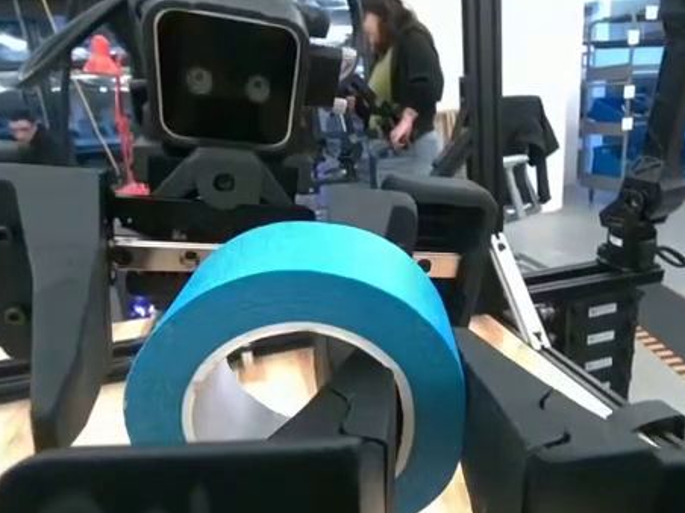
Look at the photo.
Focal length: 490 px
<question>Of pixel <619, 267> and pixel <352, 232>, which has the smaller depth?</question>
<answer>pixel <352, 232></answer>
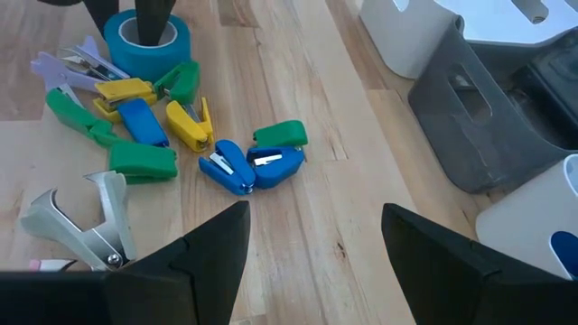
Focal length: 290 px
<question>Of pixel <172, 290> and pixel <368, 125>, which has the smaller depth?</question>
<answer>pixel <172, 290></answer>
